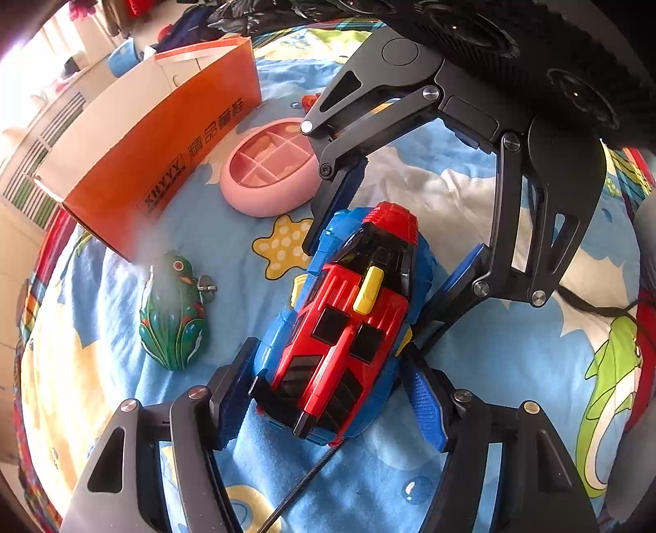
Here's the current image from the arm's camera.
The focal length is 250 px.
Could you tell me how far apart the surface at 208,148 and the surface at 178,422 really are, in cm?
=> roughly 26.5cm
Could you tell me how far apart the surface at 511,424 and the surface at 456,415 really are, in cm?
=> roughly 2.2cm
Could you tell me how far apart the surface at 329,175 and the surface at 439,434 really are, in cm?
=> roughly 11.7cm
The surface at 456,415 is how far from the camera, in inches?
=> roughly 2.7in
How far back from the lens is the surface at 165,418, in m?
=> roughly 0.063m
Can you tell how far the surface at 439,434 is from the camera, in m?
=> roughly 0.065m
